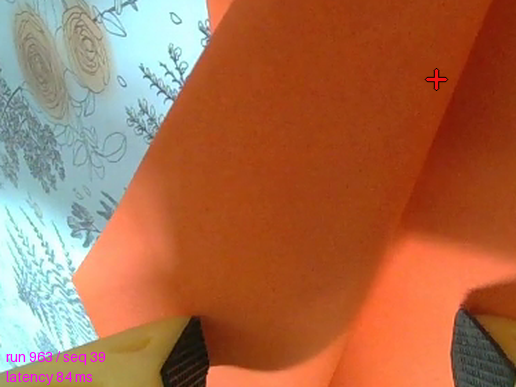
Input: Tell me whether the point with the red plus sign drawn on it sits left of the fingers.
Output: no
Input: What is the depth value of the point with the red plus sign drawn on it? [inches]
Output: About 2.8 in from the camera.
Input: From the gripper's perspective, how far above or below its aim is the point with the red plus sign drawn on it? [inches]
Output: 1.9 in up in the wrist view.
